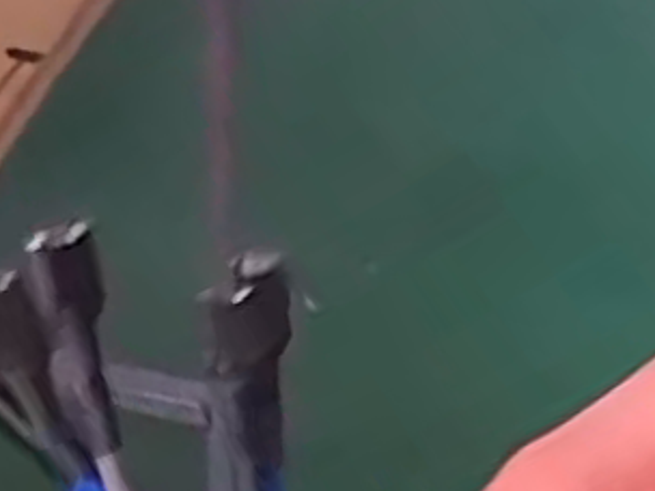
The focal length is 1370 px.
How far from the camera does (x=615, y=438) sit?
22.3cm

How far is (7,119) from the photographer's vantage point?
505mm

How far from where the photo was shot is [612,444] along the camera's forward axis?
22.2 cm

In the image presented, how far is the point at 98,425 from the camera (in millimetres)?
157

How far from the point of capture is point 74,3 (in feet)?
1.872

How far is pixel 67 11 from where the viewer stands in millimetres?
567

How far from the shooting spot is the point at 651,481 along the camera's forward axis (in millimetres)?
219
